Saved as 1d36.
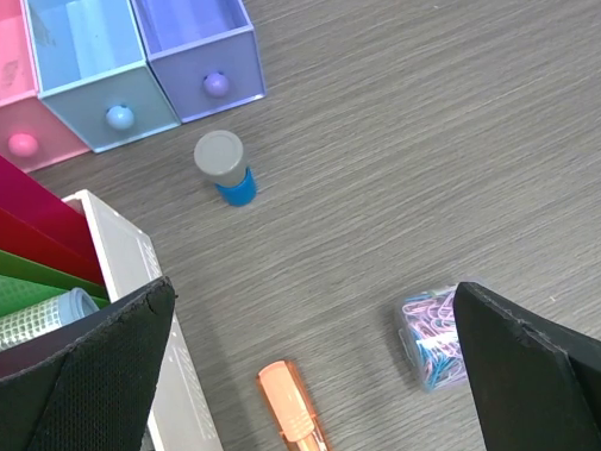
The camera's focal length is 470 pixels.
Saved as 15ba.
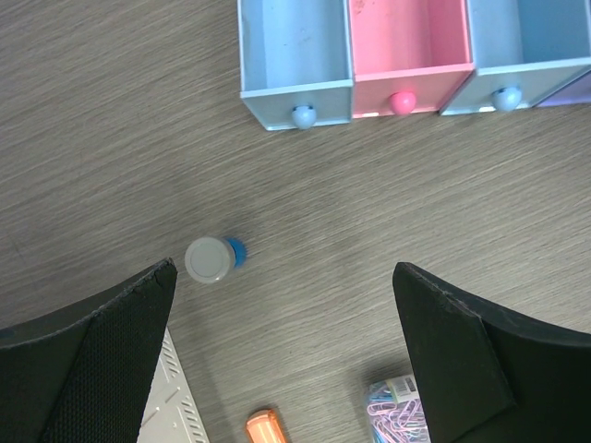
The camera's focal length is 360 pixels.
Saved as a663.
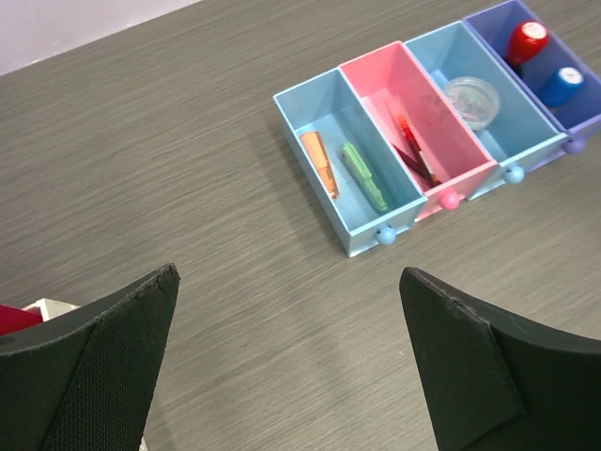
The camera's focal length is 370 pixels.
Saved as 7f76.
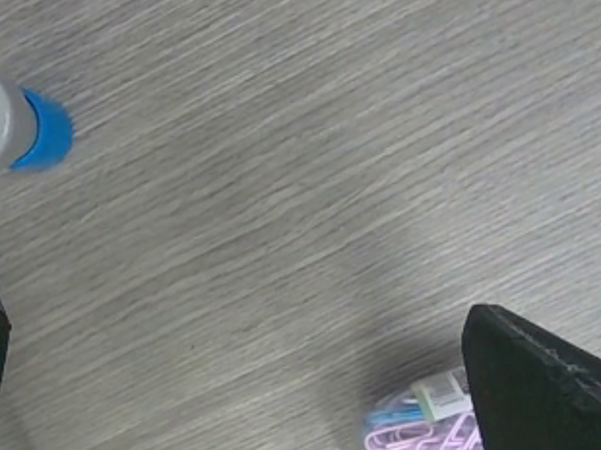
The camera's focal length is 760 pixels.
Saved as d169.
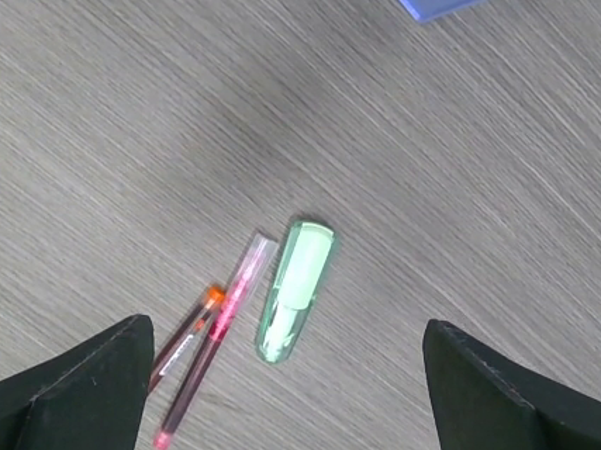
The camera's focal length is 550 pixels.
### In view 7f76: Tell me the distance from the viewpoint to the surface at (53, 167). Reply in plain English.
I'd estimate 27.5 centimeters.

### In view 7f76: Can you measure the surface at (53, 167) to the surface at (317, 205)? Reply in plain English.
~9.7 centimeters

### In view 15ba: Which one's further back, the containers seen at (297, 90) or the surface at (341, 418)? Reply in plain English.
the surface at (341, 418)

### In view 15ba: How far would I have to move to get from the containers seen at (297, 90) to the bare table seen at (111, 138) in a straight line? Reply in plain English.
About 19.2 centimeters.

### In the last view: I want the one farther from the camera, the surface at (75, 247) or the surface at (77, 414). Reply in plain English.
The surface at (75, 247) sits farther back.

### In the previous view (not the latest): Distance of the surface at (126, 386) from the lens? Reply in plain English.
Somewhere near 27.6 centimeters.

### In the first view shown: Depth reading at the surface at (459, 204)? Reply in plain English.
Looks like 33.9 centimeters.

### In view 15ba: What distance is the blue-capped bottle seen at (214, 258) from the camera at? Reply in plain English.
Estimated at 24.5 centimeters.

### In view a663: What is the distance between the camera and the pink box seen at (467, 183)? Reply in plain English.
34.6 centimeters, roughly.

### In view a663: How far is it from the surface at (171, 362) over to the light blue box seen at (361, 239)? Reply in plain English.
~21.4 centimeters

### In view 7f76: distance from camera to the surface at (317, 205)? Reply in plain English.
27.2 centimeters.

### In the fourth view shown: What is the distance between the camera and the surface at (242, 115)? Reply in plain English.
The depth is 27.2 centimeters.

